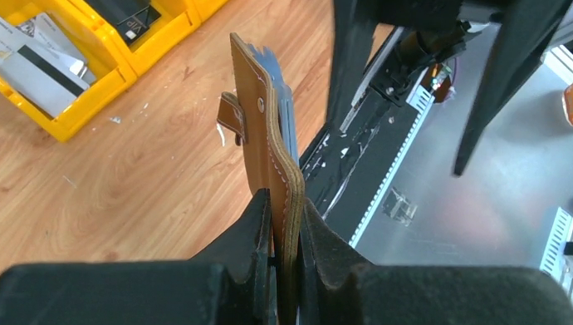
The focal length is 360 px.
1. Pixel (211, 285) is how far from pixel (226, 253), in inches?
2.1 in
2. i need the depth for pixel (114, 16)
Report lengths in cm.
47.1 cm
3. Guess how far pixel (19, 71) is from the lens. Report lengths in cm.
42.2 cm
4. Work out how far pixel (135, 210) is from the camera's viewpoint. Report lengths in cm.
45.0 cm
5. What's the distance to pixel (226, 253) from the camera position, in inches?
3.4 in
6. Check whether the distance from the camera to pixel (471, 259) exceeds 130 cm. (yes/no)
no
